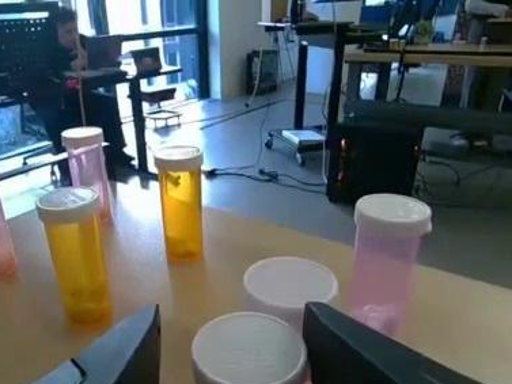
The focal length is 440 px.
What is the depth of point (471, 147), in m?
2.737
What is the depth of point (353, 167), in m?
2.555
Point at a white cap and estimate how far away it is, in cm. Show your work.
Location: (247, 346)
Edges: (193, 360), (306, 360)
Size in the image = 306 - 193 = 113 px
True size ≈ 2.4 cm
Distance from the camera = focal length · true size / size in the image = 440 · 2.4 / 113 = 9.3 cm
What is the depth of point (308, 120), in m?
3.733
